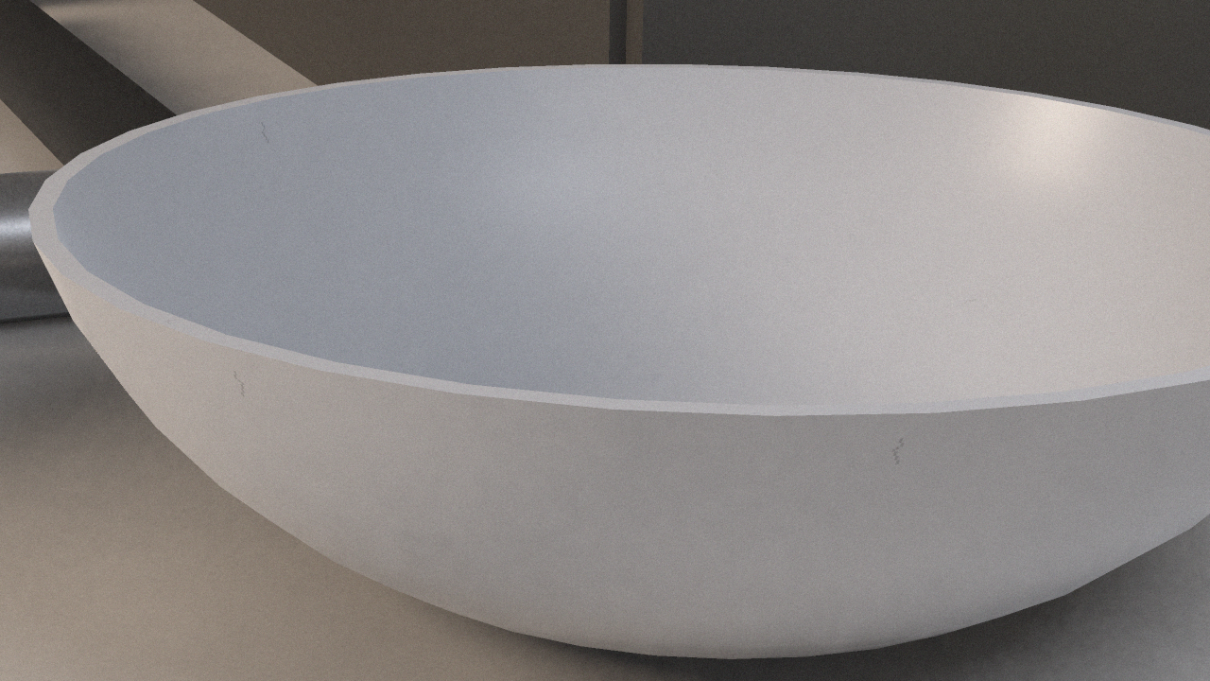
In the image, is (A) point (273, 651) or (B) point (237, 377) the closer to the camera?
(B) point (237, 377)

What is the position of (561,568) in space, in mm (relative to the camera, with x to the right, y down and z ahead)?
(-5, 24, 230)

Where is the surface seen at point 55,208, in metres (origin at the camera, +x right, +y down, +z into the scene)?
(-0.071, -0.017, 0.279)

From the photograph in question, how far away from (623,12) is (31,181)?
0.11m

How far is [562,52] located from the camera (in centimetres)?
43.5

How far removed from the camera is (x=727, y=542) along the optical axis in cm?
22.1

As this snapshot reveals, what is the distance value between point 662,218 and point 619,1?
0.195 feet

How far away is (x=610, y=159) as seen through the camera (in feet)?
1.23

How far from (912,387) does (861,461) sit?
13.4 centimetres

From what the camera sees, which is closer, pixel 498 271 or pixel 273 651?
pixel 273 651

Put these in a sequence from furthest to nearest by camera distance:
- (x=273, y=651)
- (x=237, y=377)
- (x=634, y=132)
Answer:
(x=634, y=132)
(x=273, y=651)
(x=237, y=377)

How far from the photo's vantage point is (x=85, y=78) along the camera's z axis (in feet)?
1.59

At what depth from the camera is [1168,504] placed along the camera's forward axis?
238mm

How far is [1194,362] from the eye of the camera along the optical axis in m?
0.31

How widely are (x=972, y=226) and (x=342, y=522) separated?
0.505ft

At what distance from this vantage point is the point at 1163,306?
326 millimetres

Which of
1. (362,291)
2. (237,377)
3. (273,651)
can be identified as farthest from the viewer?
(362,291)

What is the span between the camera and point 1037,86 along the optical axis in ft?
1.46

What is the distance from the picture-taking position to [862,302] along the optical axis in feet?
1.18

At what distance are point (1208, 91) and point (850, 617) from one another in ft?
0.86

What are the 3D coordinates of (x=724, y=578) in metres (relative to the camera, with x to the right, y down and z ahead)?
(0.012, 0.025, 0.227)

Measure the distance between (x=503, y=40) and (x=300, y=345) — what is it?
0.15m
